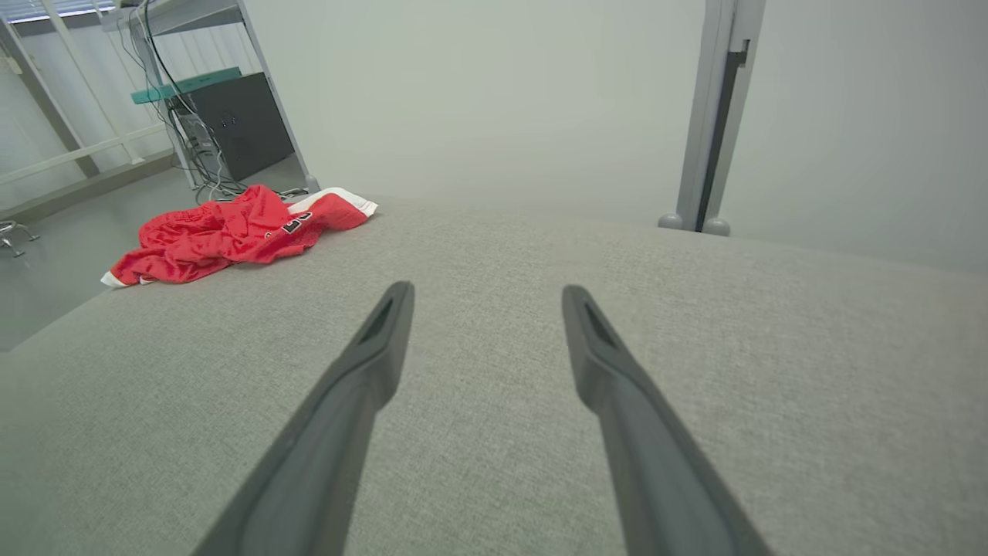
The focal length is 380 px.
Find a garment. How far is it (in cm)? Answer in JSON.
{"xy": [232, 232], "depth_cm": 44.4}
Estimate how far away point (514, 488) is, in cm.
18.2
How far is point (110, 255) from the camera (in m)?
1.47
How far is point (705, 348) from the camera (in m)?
0.23
